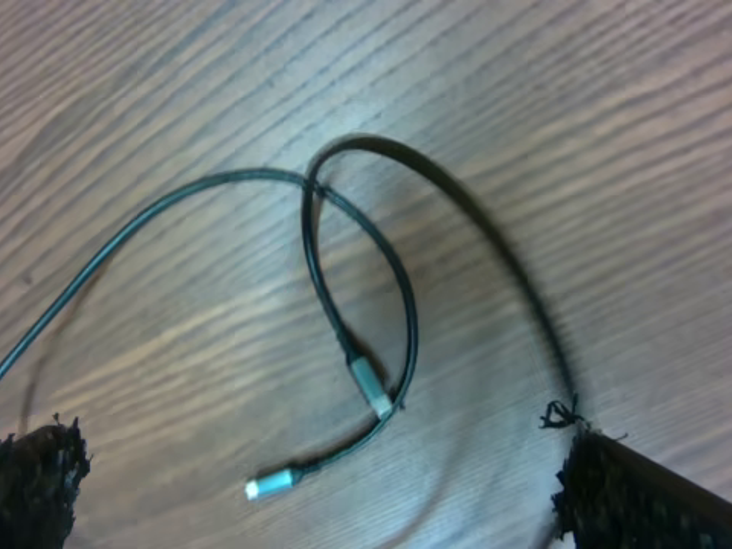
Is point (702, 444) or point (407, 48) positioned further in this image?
point (702, 444)

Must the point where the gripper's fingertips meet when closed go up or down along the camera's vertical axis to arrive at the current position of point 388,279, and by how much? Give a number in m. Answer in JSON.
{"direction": "up", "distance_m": 0.032}

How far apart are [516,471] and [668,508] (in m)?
0.195

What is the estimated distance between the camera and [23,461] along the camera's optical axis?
7.3 cm

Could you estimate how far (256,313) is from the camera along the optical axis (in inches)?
9.57

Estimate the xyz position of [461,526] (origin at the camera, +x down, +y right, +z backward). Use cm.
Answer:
(13.0, 4.9, -25.9)

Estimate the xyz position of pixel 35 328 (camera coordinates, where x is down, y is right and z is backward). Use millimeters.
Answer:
(29, -176, -249)

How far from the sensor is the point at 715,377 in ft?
0.786

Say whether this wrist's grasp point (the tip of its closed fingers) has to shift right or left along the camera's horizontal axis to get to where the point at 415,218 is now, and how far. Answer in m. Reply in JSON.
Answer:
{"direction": "right", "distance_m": 0.030}

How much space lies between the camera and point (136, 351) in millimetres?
249

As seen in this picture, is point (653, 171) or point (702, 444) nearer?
point (653, 171)

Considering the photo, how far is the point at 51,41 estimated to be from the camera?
22.3 cm

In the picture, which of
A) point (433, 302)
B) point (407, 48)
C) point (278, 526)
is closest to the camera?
point (407, 48)

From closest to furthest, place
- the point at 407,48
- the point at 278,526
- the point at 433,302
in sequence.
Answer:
the point at 407,48 → the point at 433,302 → the point at 278,526

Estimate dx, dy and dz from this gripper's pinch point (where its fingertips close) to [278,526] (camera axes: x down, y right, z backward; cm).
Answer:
(10.2, -4.0, -17.0)

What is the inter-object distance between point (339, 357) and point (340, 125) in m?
0.111

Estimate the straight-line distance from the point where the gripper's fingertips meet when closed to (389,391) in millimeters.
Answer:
156

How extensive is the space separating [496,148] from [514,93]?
0.080 ft

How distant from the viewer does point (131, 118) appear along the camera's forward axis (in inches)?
8.98

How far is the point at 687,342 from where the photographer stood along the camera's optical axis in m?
0.237

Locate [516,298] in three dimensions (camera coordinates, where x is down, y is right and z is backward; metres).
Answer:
(0.011, 0.069, -0.237)

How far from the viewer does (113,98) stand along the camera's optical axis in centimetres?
22.7

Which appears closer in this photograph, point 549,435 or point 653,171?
point 653,171

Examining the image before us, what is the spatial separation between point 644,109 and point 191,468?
0.917 feet

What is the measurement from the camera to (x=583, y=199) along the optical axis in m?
0.228

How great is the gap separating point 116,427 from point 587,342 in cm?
24.5
